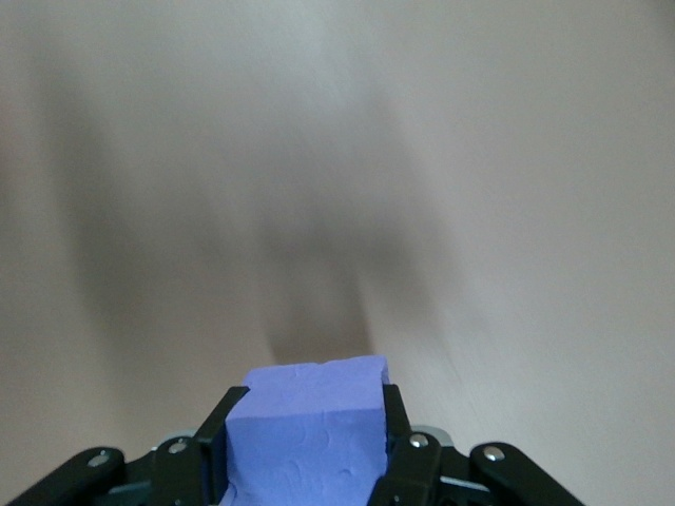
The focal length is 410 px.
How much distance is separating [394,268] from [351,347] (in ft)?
0.20

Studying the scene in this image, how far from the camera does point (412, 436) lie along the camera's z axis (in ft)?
0.38

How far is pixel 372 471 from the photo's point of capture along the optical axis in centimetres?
11.7

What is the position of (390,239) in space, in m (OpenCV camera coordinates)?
(0.034, -0.010, 0.272)

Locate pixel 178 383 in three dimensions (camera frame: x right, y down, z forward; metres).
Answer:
(-0.113, 0.090, 0.284)

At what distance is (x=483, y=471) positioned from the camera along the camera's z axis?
100 millimetres

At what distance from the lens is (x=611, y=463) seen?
24.1 centimetres

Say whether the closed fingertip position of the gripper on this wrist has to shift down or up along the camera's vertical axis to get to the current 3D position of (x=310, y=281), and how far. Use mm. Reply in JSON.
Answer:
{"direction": "up", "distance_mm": 41}

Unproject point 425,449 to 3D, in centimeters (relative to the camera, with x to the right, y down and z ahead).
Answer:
(2.3, 5.3, 11.0)

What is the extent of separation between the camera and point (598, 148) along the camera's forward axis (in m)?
0.26

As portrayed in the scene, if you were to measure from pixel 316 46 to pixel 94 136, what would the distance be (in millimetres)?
183

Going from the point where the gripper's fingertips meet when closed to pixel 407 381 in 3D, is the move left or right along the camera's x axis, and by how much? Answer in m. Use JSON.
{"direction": "right", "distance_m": 0.054}

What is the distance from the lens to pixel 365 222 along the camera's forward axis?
27.6 cm

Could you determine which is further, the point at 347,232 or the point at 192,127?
the point at 192,127

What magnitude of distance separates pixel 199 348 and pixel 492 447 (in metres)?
0.23

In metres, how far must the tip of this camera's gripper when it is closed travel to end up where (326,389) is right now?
0.03

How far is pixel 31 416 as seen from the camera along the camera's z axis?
0.974ft

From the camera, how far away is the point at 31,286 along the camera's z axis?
307 mm

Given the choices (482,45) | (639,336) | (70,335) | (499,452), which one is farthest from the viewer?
(70,335)

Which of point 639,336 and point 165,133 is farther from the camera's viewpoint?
point 165,133

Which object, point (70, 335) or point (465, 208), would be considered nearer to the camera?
point (465, 208)

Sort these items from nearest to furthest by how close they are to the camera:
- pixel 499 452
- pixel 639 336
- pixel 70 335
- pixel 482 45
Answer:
pixel 499 452
pixel 639 336
pixel 482 45
pixel 70 335

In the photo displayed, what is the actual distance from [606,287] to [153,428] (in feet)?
1.03

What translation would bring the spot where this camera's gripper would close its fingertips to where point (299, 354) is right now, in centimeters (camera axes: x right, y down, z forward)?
(-1.7, 0.7, 11.0)

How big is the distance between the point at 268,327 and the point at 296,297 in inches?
1.11

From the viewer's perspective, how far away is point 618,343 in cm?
24.6

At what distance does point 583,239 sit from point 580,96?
0.308 feet
